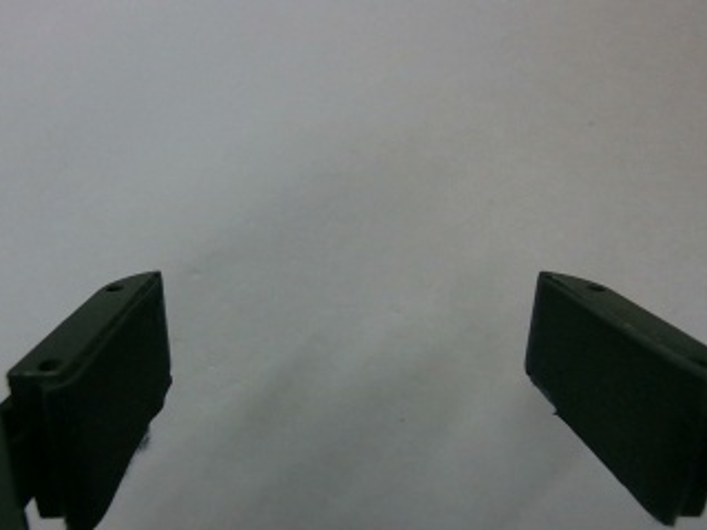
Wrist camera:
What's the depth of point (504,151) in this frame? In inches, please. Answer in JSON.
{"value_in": 6.4}

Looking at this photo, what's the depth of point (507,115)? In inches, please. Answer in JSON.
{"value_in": 6.6}

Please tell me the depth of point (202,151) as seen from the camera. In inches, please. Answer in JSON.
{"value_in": 6.5}

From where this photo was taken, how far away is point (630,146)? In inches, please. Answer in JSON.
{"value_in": 6.3}

